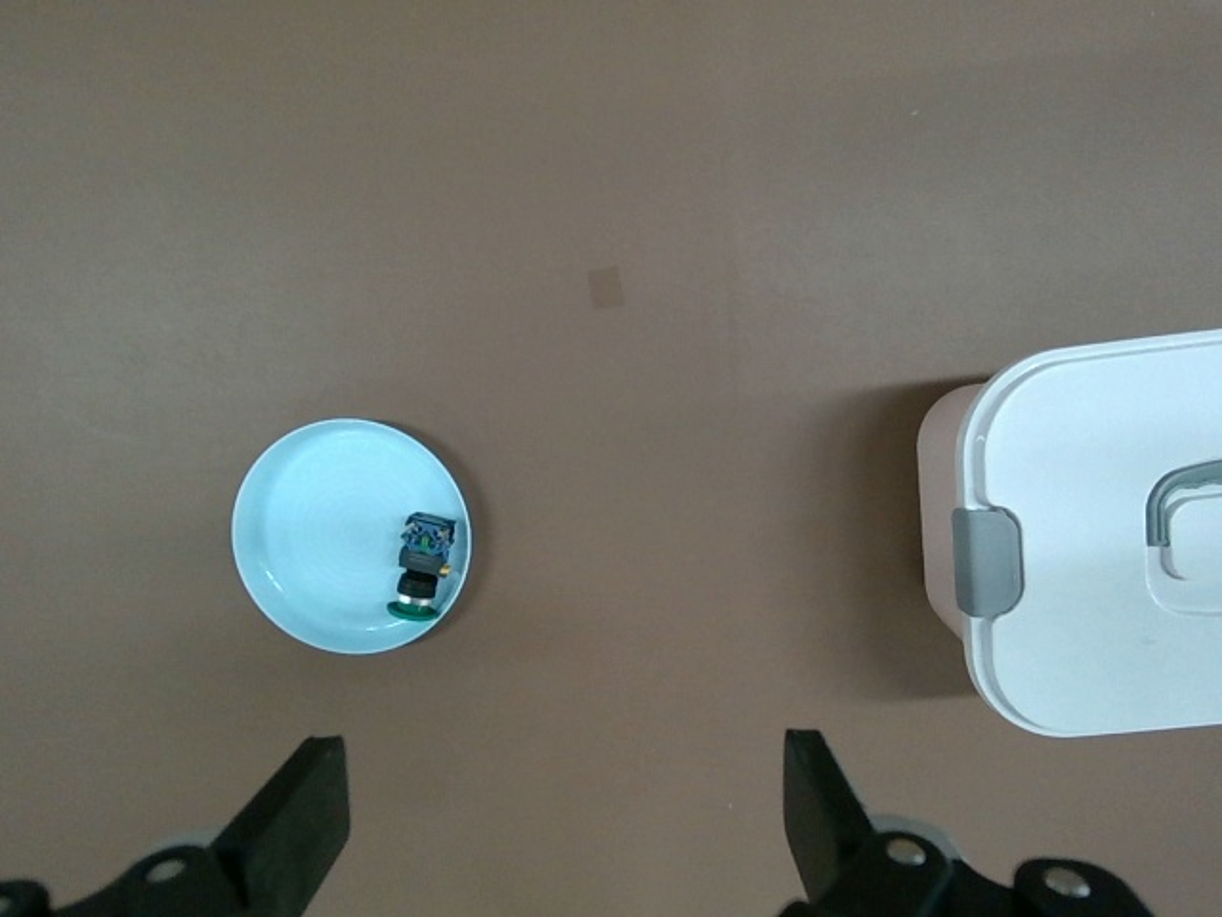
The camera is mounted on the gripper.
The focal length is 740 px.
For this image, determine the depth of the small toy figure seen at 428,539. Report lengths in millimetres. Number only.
560
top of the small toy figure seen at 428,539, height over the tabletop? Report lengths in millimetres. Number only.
31
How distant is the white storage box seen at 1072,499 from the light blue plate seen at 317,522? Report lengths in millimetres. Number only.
526
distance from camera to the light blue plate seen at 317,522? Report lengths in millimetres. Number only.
584
